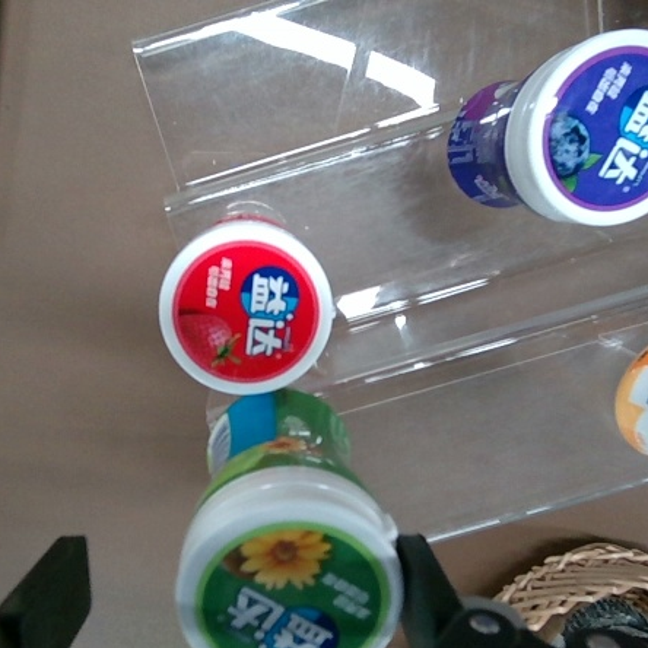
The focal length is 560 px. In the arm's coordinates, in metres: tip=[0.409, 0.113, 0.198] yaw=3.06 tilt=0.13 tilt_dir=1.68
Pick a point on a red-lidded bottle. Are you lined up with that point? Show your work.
Red-lidded bottle: pixel (245, 307)
Going straight down, the gripper lands at: (247, 544)
Offset right in the picture ≈ 0.001 m
Offset up in the picture ≈ 0.060 m
Picture right, in the arm's axes = (cos(yaw), sin(yaw)) = (cos(3.06), sin(3.06)) = (-0.997, 0.082)
Picture up, in the arm's axes = (-sin(yaw), cos(yaw)) = (-0.082, -0.997)
Move = offset right × picture right + offset up × picture up = 0.001 × (-0.997, 0.082) + 0.060 × (-0.082, -0.997) = (-0.006, -0.060) m
Target = tip + move = (0.409, 0.113) + (-0.006, -0.060) = (0.403, 0.053) m
Length of the move = √((-0.006)² + (-0.060)²) = 0.060 m
Lined up (within 0.02 m)? 0.060 ≥ 0.02, so no
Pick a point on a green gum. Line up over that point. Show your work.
Green gum: pixel (288, 591)
Going straight down, the gripper lands at: (247, 544)
Offset right in the picture ≈ 0.011 m
Offset up in the picture ≈ 0.003 m
Picture right, in the arm's axes = (cos(yaw), sin(yaw)) = (cos(3.06), sin(3.06)) = (-0.997, 0.082)
Picture up, in the arm's axes = (-sin(yaw), cos(yaw)) = (-0.082, -0.997)
Move = offset right × picture right + offset up × picture up = 0.011 × (-0.997, 0.082) + 0.003 × (-0.082, -0.997) = (-0.011, -0.002) m
Target = tip + move = (0.409, 0.113) + (-0.011, -0.002) = (0.398, 0.111) m
Length of the move = √((-0.011)² + (-0.002)²) = 0.011 m
Already lined up (within 0.02 m)? 0.011 < 0.02, so yes
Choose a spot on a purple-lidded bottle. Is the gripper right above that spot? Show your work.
Purple-lidded bottle: pixel (603, 126)
Going straight down, the gripper lands at: (247, 544)
Offset right in the picture ≈ 0.107 m
Offset up in the picture ≈ 0.111 m
Picture right, in the arm's axes = (cos(yaw), sin(yaw)) = (cos(3.06), sin(3.06)) = (-0.997, 0.082)
Picture up, in the arm's axes = (-sin(yaw), cos(yaw)) = (-0.082, -0.997)
Move = offset right × picture right + offset up × picture up = 0.107 × (-0.997, 0.082) + 0.111 × (-0.082, -0.997) = (-0.116, -0.102) m
Target = tip + move = (0.409, 0.113) + (-0.116, -0.102) = (0.293, 0.011) m
Length of the move = √((-0.116)² + (-0.102)²) = 0.154 m
Lined up (within 0.02 m)? 0.154 ≥ 0.02, so no
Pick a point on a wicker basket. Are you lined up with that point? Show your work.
Wicker basket: pixel (581, 585)
Going straight down, the gripper lands at: (247, 544)
Offset right in the picture ≈ 0.199 m
Offset up in the picture ≈ -0.145 m
Picture right, in the arm's axes = (cos(yaw), sin(yaw)) = (cos(3.06), sin(3.06)) = (-0.997, 0.082)
Picture up, in the arm's axes = (-sin(yaw), cos(yaw)) = (-0.082, -0.997)
Move = offset right × picture right + offset up × picture up = 0.199 × (-0.997, 0.082) + (-0.145) × (-0.082, -0.997) = (-0.187, 0.161) m
Target = tip + move = (0.409, 0.113) + (-0.187, 0.161) = (0.222, 0.274) m
Length of the move = √((-0.187)² + 0.161²) = 0.247 m
Lined up (within 0.02 m)? 0.247 ≥ 0.02, so no
